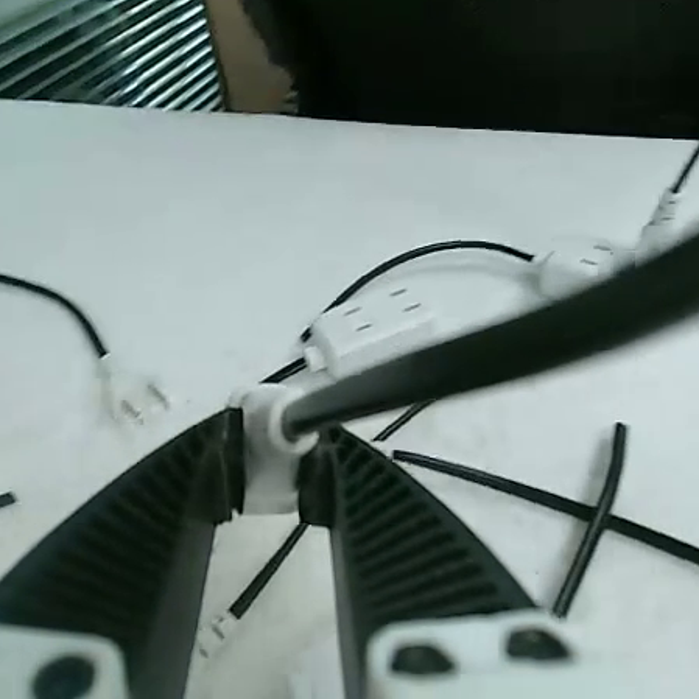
The physical width of the corded plug at <133, 396> comes out to 0.020 metres.
Measured point to point, the white plug at <385, 324> and the corded plug at <133, 396> are 0.110 metres apart.
